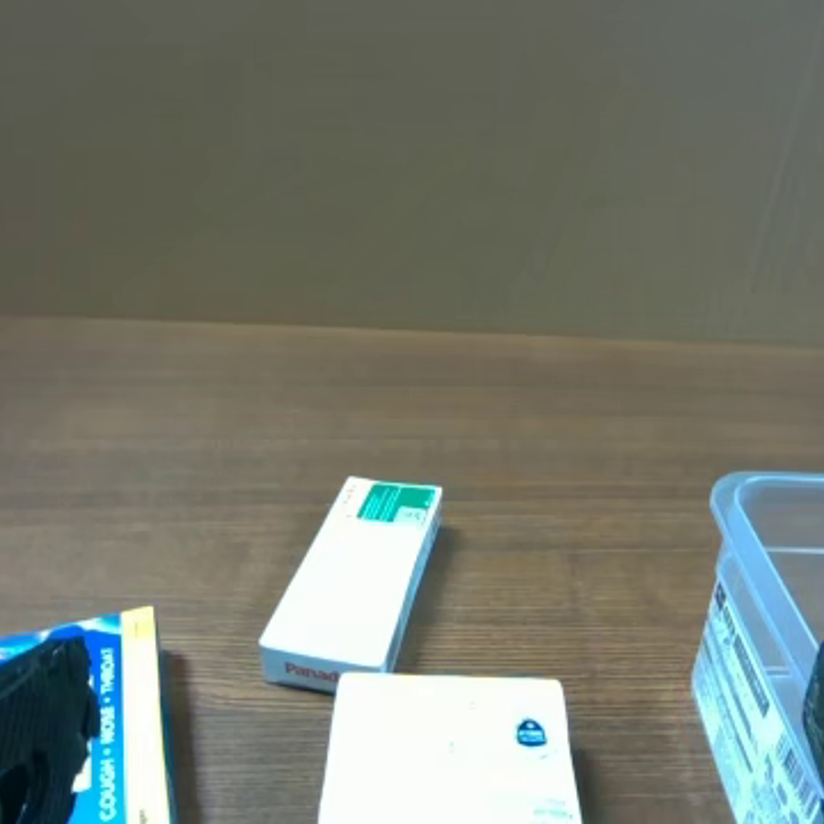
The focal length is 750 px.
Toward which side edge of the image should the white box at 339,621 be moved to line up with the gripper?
right
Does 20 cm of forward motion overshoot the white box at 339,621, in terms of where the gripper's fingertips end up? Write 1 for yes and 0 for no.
1
